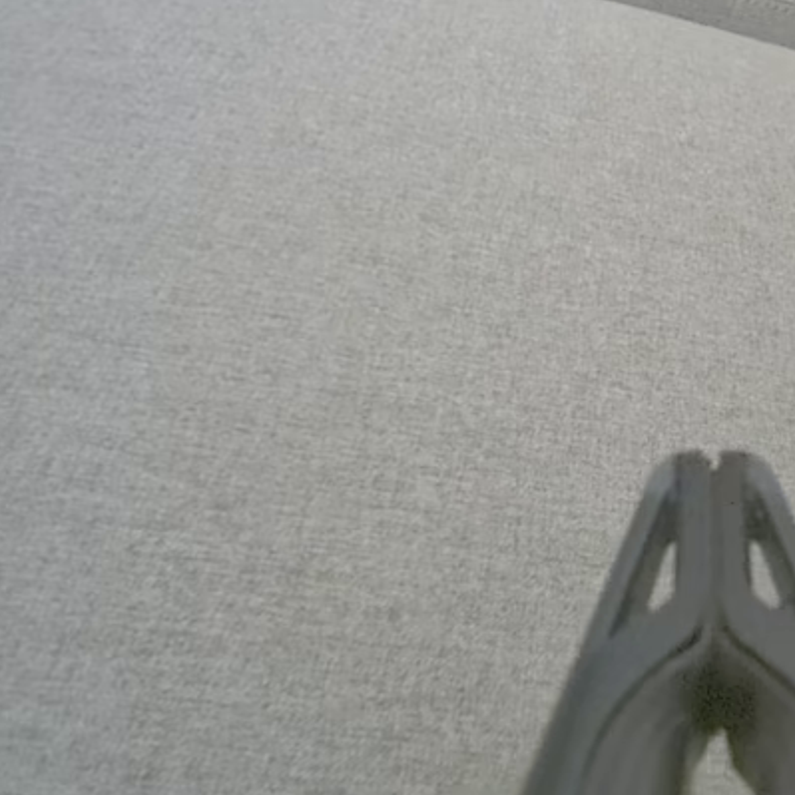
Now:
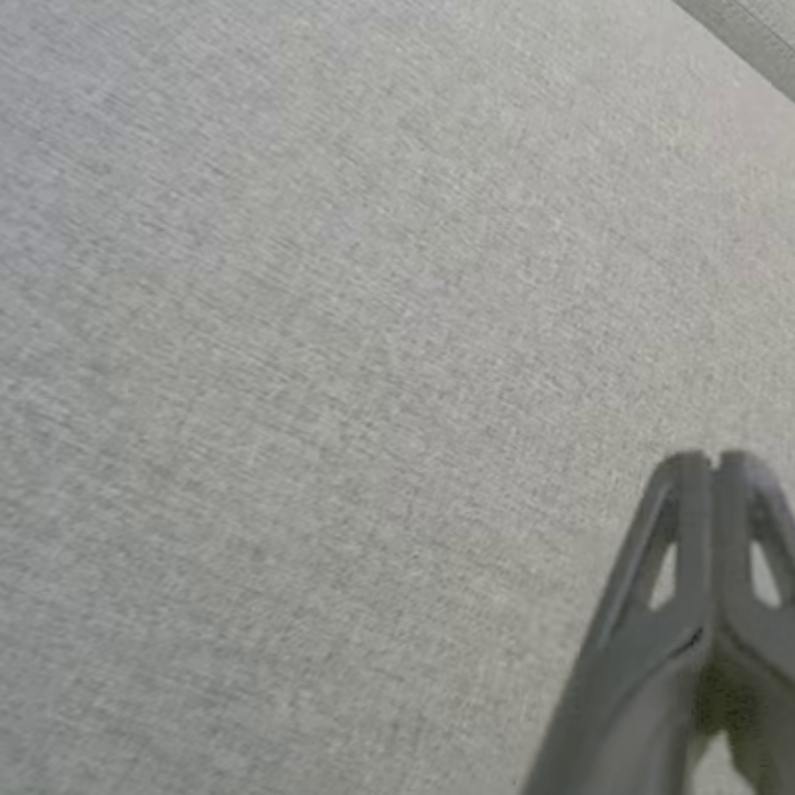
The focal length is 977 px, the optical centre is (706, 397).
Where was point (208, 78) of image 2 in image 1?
[247, 245]
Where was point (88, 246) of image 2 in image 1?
[187, 413]
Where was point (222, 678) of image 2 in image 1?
[391, 725]
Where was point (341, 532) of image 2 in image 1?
[461, 576]
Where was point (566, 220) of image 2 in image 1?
[596, 243]
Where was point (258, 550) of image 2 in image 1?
[392, 612]
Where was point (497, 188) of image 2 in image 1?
[523, 240]
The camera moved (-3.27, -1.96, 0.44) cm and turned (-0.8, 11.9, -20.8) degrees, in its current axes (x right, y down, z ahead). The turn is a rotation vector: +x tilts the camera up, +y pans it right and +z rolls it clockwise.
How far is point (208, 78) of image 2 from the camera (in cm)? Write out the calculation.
Match in image 1: (247, 245)
Lens distortion: small
Without the rotation = (247, 245) rotated by (0.8, -11.9, 20.8) degrees = (74, -1)
Disparity in x = 74 − 208 = -134 px
Pixels from centre = 74 − 706 = -632 px
Depth = (focal length × move right − pixels from centre × move ahead) / disparity = (977 × (-3.27) − (-632) × 0.44) / (-134) = (-3194.79 − (-278.08)) / (-134) = -2916.71 / (-134) = 21.8 cm
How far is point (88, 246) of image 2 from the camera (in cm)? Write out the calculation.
Match in image 1: (187, 413)
Lens distortion: too large to triangulate
Depth by eye ≈ 18.4 cm
